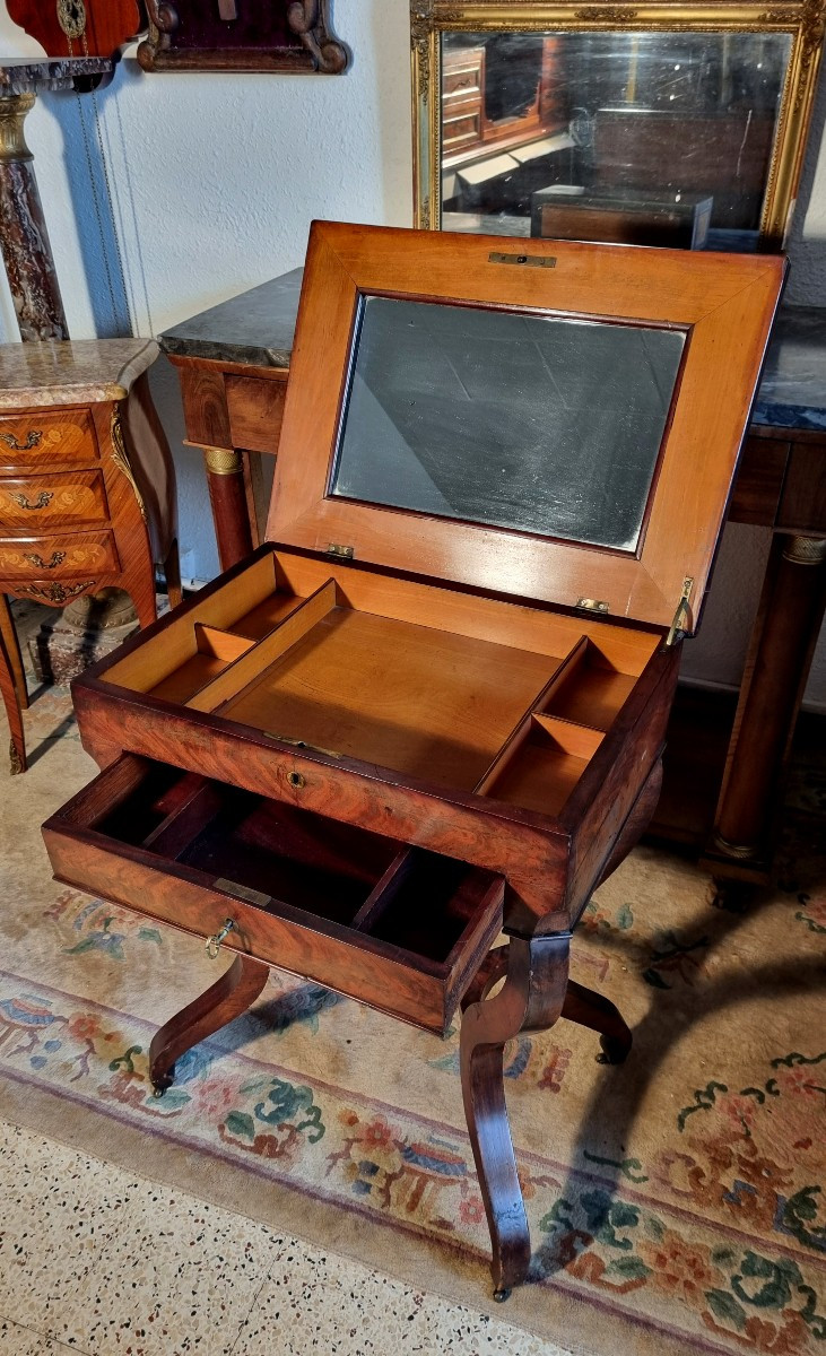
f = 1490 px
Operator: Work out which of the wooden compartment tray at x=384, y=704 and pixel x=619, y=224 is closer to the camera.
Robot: wooden compartment tray at x=384, y=704
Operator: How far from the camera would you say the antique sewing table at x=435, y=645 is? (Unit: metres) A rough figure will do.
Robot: 1.6
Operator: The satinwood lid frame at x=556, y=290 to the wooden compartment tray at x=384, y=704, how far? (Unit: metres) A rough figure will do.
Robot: 0.4
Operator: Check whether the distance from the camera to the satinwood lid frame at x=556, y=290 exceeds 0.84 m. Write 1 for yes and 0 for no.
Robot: 1
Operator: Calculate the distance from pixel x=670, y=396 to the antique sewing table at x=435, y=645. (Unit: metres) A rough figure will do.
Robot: 0.3
